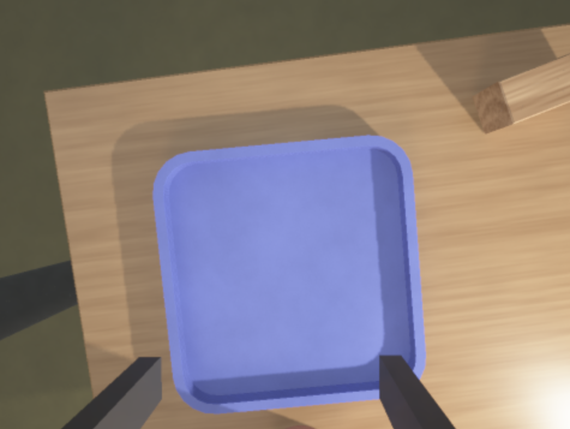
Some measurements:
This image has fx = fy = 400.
Which is closer to the camera if you compare the spot at pixel 468,296 and the block at 543,88?
A) the block at 543,88 B) the spot at pixel 468,296
A)
quick check: the spot at pixel 288,221 or the spot at pixel 23,220 closer to cam?
A) the spot at pixel 23,220 B) the spot at pixel 288,221
B)
What distance is the tray at 288,272 from the camera at?
A) 2.8 inches B) 7.2 inches C) 11.5 inches D) 4.5 inches
C)
Does the spot at pixel 449,305 lie beyond 22 inches of the camera?
A) Yes B) No
B)
what depth is the spot at pixel 510,111 at
A) 10.0 inches B) 5.3 inches
A)
Please tell me the depth of the spot at pixel 336,274 as seen from the camera.
A) 11.5 inches B) 5.4 inches
A)
